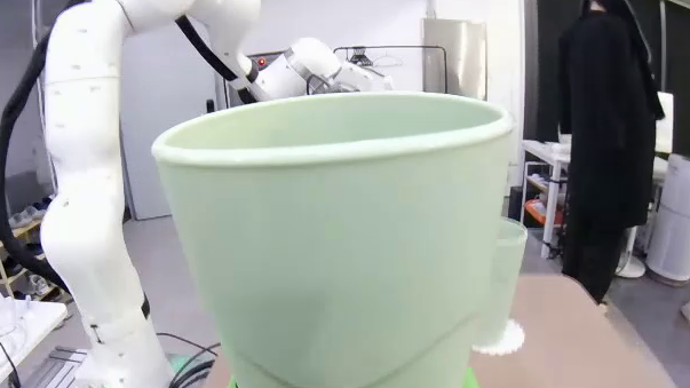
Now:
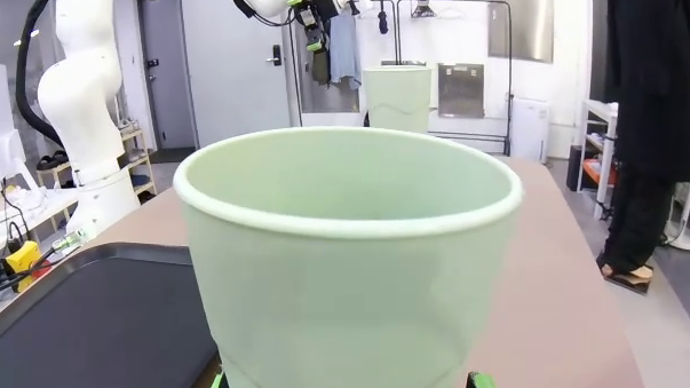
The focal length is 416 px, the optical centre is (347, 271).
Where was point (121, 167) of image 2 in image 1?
[146, 317]
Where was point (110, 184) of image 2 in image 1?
[136, 339]
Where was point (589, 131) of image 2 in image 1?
[530, 172]
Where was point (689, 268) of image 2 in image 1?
[640, 296]
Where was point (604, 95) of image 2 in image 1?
[537, 136]
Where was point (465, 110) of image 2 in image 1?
hidden
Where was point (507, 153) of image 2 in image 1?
hidden
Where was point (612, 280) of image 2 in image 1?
hidden
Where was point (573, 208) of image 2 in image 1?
hidden
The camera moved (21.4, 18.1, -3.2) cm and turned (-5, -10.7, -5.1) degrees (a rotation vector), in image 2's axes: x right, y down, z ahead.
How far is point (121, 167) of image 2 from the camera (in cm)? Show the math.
Match in image 1: (146, 317)
Lens distortion: too large to triangulate
Depth ≈ 67.4 cm
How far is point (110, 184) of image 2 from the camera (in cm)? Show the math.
Match in image 1: (136, 339)
Lens distortion: too large to triangulate
Depth ≈ 65.1 cm
